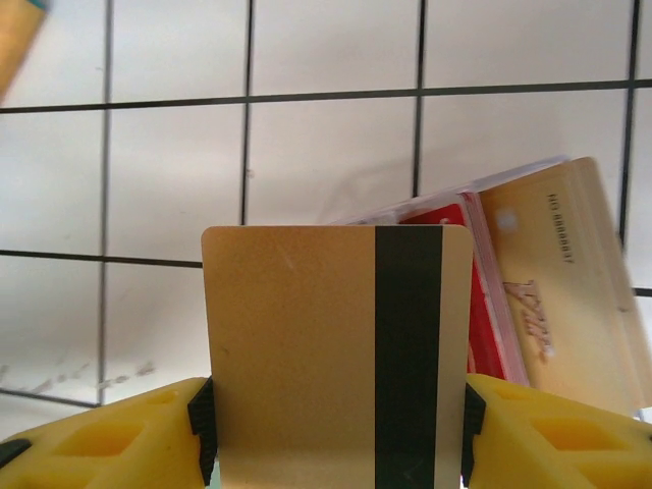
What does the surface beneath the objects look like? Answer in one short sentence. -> It is a white tiled surface with dark grout lines.
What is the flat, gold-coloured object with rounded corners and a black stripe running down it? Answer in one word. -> Card
Camera-to-surface at (22, 94) range? In cm, please. -> Somewhere near 28 centimetres.
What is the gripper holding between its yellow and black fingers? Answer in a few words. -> A gold card with a black stripe
